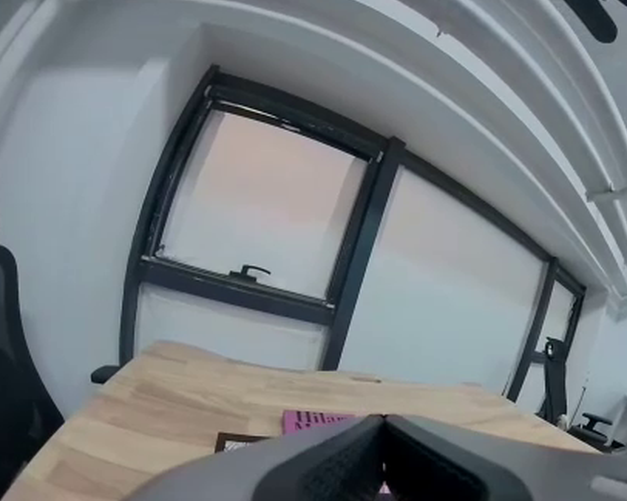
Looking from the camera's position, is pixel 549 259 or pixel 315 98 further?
pixel 549 259

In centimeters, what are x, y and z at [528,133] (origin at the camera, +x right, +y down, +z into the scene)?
(98.5, -65.5, 81.4)

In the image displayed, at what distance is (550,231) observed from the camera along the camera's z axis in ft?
3.478

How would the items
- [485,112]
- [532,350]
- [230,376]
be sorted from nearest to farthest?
[230,376]
[485,112]
[532,350]

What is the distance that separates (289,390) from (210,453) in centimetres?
29.0

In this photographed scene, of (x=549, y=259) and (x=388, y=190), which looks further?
(x=549, y=259)

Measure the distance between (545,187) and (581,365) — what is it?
79.78 inches

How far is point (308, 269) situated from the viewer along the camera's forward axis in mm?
1104

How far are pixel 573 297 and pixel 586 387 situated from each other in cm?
107.1

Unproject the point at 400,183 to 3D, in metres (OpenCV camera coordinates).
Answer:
(0.433, -0.364, 1.162)

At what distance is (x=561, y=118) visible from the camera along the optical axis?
1.967 ft

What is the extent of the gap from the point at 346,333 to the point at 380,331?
0.220 m

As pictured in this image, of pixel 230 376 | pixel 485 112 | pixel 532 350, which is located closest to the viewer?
pixel 230 376

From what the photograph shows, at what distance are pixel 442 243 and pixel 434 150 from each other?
19.82 inches

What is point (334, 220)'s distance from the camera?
112.6 centimetres

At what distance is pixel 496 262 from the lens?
1.256m

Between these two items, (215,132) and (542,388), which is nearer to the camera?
(215,132)

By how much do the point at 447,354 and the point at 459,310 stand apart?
0.301 meters

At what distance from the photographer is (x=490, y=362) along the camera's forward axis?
1.235 m

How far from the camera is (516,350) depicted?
1290 mm

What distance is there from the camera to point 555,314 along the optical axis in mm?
1375

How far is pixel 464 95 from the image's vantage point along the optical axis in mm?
859

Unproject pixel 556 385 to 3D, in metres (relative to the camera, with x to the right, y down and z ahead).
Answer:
(1.594, 0.857, 0.823)
